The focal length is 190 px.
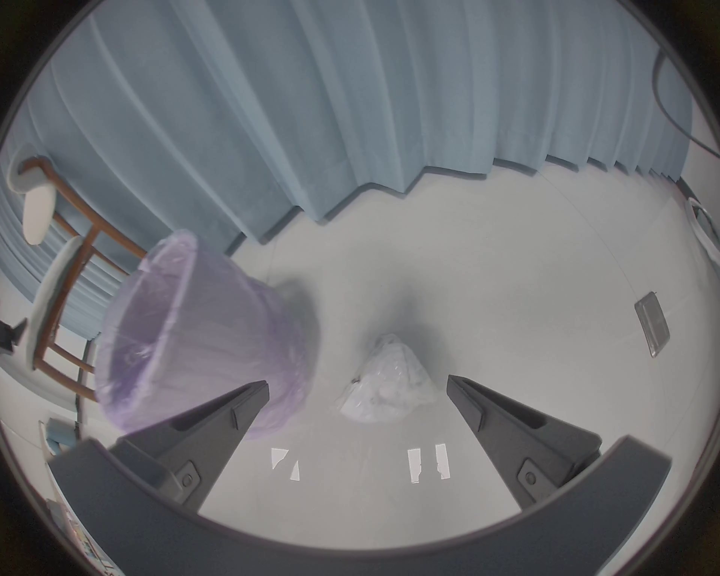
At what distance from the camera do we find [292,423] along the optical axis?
0.845ft

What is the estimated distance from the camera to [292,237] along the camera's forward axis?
1.618 ft

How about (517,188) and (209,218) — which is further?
(209,218)

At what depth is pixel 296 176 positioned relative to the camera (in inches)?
14.00

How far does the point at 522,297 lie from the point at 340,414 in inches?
12.86

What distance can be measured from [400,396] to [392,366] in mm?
42

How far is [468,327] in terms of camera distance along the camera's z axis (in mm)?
258

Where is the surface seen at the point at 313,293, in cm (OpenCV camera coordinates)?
(-9.2, 1.1, 37.8)

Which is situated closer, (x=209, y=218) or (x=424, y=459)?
(x=424, y=459)

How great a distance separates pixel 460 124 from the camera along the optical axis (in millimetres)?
313

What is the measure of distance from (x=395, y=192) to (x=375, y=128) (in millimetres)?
175

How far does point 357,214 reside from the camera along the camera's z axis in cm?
46.8

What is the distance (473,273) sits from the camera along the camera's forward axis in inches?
11.84

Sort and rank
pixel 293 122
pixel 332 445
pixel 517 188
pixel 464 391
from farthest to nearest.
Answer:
pixel 517 188 → pixel 293 122 → pixel 332 445 → pixel 464 391

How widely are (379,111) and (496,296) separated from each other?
15.54 inches

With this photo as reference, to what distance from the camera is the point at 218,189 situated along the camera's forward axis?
342mm

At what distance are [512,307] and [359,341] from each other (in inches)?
9.59

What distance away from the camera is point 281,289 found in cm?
40.9

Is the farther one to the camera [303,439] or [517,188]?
[517,188]

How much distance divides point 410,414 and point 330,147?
50.8 centimetres

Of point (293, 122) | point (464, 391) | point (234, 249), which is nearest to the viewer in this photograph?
point (464, 391)

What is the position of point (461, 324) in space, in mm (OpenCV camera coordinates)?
(150, 53, 265)

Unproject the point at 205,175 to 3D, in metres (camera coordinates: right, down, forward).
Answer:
(-0.321, -0.234, 0.304)
